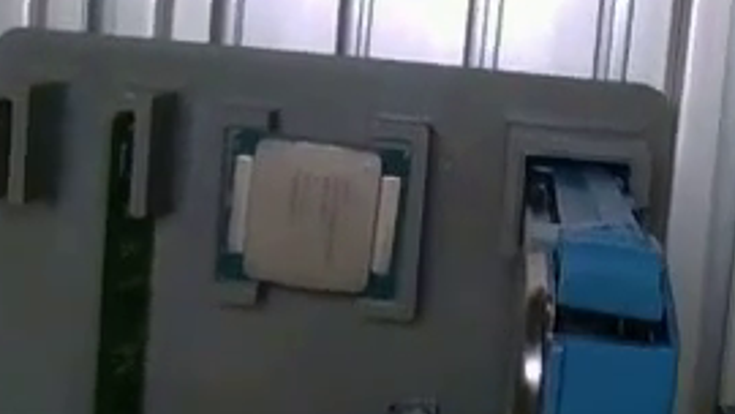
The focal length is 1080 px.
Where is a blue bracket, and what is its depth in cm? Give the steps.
Pixel: (611, 349)
Edge pixels: (555, 333), (677, 336)
Size in the image = √((677 − 555)² + (336 − 333)²) = 122 px
Physical size ≈ 2.1 cm
Depth = focal length × physical size ÷ size in the image = 1080 × 2.1 ÷ 122 = 18.6 cm
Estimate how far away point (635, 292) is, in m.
0.182
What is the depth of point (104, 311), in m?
0.304
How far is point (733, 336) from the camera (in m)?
0.328
